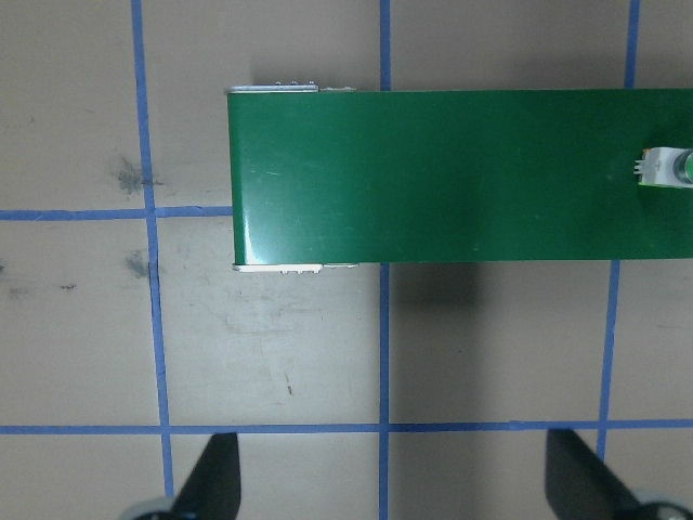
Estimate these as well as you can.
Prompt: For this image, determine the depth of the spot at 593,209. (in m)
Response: It's about 0.447 m away.

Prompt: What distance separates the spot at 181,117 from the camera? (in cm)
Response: That's 50.2 cm.

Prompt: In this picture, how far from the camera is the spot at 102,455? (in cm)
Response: It's roughly 55.5 cm from the lens.

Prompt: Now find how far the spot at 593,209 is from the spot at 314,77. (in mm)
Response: 291 mm

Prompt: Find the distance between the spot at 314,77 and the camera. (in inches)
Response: Roughly 19.5 in.

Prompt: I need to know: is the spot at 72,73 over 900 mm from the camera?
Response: No

